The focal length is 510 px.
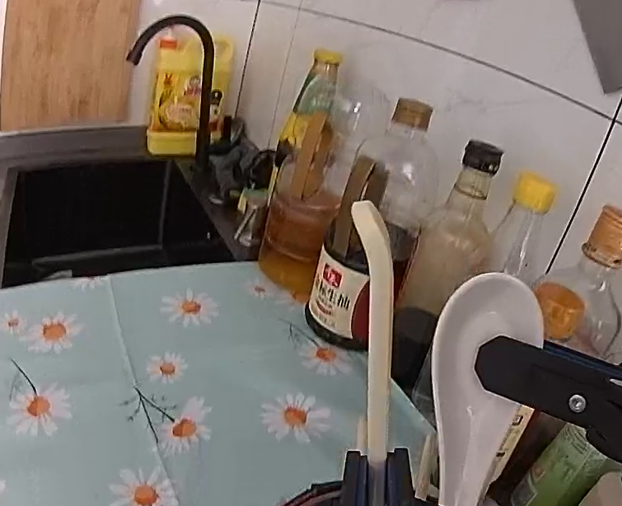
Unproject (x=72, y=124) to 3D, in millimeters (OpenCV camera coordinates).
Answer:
(-460, -261, 888)

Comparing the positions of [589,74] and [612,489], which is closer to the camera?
[612,489]

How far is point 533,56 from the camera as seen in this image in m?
0.41

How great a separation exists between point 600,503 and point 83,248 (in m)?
0.96

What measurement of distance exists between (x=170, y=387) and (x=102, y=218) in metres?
0.61

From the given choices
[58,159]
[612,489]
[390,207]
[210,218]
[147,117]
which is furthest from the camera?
[147,117]

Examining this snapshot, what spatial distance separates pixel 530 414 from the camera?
0.33 metres

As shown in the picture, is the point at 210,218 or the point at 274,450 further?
the point at 210,218

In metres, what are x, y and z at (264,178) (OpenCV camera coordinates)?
(-0.071, -0.114, 0.770)

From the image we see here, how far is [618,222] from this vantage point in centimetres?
30.2

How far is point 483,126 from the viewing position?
470 millimetres

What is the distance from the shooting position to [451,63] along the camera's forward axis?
504mm

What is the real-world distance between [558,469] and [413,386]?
176 millimetres

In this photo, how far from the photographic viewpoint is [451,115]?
1.666ft

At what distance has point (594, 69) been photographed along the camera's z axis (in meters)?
0.35

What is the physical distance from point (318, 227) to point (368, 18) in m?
0.30

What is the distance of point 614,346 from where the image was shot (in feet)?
1.06

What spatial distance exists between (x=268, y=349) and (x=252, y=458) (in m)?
0.14

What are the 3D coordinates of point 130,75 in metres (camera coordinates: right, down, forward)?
(-0.351, -0.349, 0.901)

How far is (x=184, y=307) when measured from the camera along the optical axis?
1.804 feet

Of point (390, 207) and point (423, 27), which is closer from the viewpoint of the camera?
point (390, 207)

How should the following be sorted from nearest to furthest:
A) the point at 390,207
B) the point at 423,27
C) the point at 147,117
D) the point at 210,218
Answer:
the point at 390,207, the point at 423,27, the point at 210,218, the point at 147,117

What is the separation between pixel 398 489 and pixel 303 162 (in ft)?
1.57
